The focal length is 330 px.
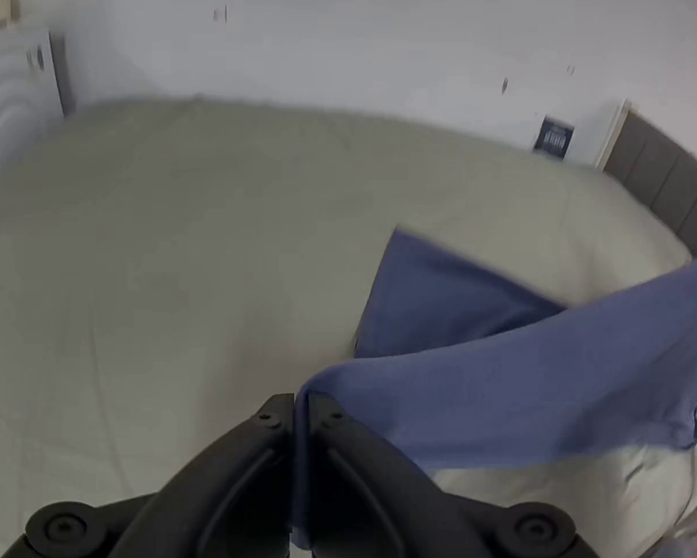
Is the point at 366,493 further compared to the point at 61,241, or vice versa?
the point at 61,241

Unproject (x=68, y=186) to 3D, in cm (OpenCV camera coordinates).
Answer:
(-66.5, -21.6, 56.0)

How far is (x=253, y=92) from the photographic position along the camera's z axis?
3.069 ft

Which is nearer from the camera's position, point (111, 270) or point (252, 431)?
point (252, 431)

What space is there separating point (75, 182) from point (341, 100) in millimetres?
840

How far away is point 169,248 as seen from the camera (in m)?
0.48

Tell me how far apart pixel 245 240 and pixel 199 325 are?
0.19 metres

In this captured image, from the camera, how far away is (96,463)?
23.6 centimetres

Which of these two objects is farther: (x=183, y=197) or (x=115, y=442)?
(x=183, y=197)

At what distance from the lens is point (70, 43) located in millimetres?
679

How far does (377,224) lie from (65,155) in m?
0.91

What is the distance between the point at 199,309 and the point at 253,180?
37.6cm

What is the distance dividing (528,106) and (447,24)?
42.6 centimetres

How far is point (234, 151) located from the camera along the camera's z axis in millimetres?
770

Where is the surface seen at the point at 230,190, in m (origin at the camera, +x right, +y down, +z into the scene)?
(-0.246, -0.187, 0.639)

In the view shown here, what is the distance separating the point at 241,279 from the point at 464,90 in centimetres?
98.8

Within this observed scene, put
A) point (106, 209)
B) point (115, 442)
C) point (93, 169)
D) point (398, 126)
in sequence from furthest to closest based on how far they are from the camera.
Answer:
point (398, 126) → point (93, 169) → point (106, 209) → point (115, 442)

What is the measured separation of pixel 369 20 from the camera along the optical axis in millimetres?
801

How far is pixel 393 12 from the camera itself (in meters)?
0.78

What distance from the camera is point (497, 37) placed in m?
0.83

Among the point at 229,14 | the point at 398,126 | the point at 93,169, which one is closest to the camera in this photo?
the point at 93,169

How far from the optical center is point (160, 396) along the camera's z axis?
31.3 centimetres

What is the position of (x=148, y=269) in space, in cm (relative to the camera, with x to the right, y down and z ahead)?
(-30.6, -1.1, 43.8)
